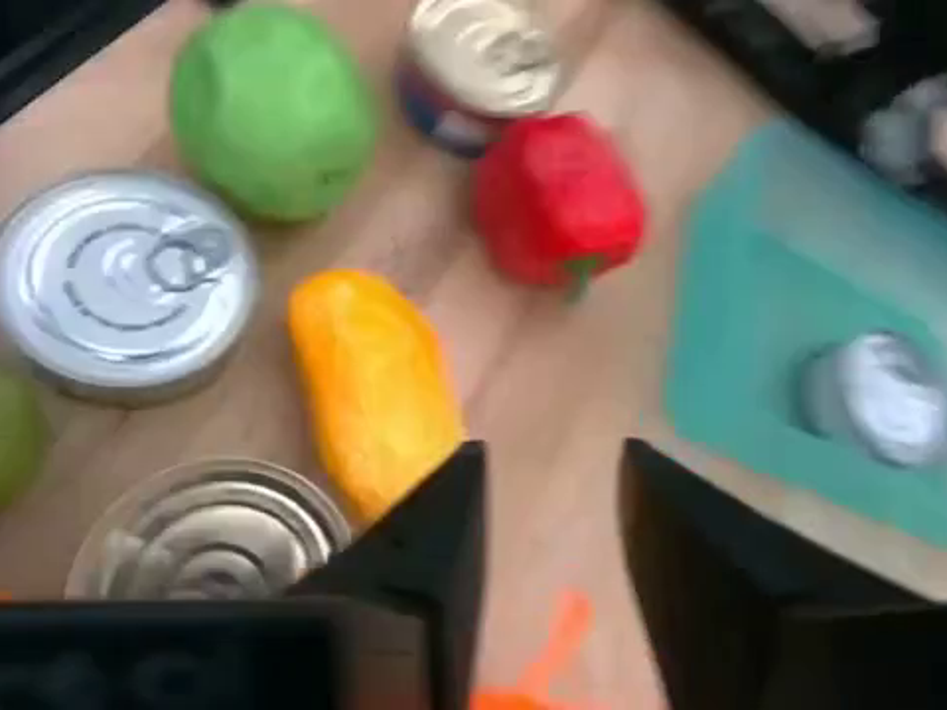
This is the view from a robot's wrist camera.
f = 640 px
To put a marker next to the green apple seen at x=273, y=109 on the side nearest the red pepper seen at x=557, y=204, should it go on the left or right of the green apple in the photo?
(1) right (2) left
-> (1) right
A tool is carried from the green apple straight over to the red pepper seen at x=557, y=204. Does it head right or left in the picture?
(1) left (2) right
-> (2) right
